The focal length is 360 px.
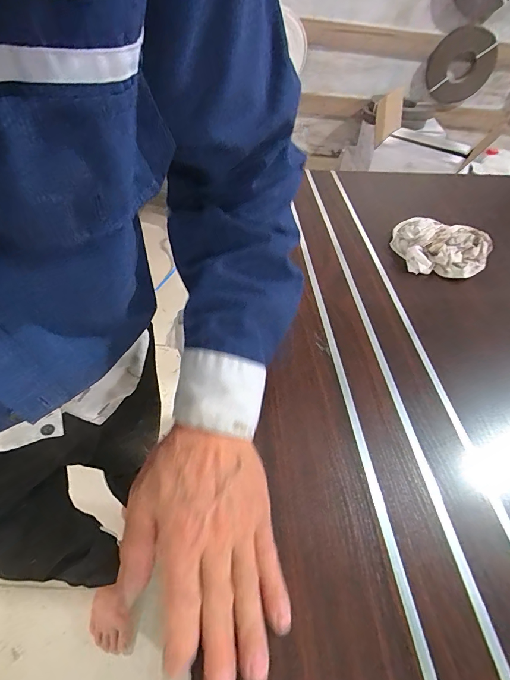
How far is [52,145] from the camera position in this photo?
0.511 ft

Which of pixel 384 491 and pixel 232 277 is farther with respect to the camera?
pixel 384 491

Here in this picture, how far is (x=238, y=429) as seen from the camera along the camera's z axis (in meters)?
0.271

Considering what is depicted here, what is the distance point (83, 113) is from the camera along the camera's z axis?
15.4cm

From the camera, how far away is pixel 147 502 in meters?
0.247

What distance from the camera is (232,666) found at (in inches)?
8.49

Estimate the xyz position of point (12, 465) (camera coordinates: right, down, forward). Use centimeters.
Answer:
(-30.2, 15.6, 44.4)

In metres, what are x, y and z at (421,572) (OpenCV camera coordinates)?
(0.124, 0.174, 0.267)

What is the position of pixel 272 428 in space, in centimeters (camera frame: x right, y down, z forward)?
(1.6, 8.1, 33.0)

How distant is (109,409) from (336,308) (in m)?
0.297

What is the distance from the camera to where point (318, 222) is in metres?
0.565

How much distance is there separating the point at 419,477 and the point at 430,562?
2.48 inches

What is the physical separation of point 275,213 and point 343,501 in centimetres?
24.0

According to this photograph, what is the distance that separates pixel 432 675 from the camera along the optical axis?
0.230 m

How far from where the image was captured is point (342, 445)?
1.061 ft

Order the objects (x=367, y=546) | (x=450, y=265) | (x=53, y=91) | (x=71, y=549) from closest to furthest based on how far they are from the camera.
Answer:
(x=53, y=91), (x=367, y=546), (x=450, y=265), (x=71, y=549)

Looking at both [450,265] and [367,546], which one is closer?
[367,546]

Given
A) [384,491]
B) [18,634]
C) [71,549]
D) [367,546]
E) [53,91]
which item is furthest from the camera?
[18,634]

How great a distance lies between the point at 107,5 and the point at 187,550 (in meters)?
0.275

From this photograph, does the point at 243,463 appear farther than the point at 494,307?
No

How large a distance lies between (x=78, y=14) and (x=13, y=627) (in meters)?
1.209

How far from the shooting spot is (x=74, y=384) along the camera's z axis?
0.933 ft

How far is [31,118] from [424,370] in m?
0.386
